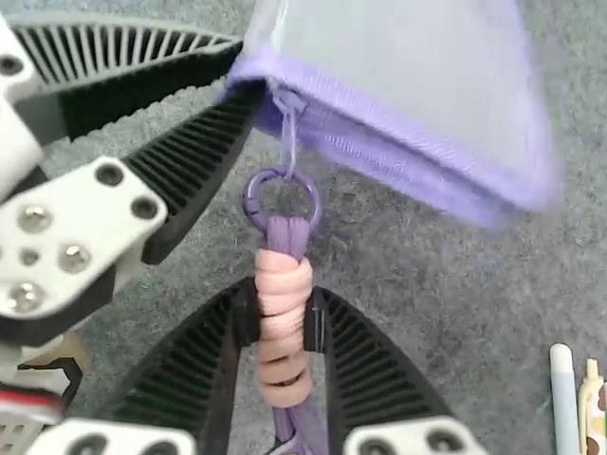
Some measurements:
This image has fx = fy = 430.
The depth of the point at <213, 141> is 120 mm.
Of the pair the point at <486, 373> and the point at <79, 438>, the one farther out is the point at <486, 373>.
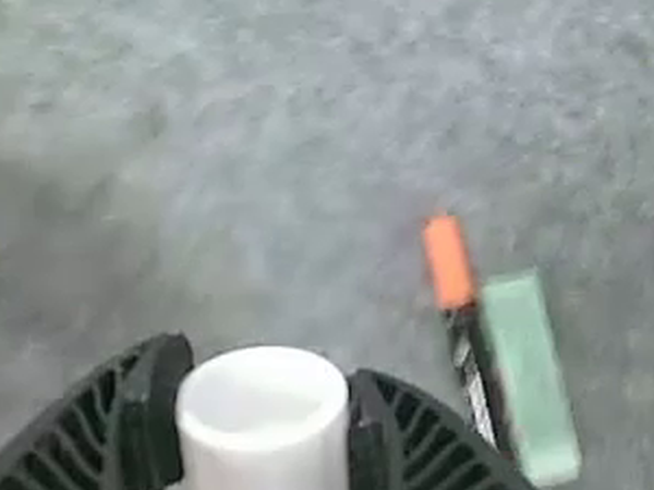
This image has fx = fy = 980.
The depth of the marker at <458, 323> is 297 mm.
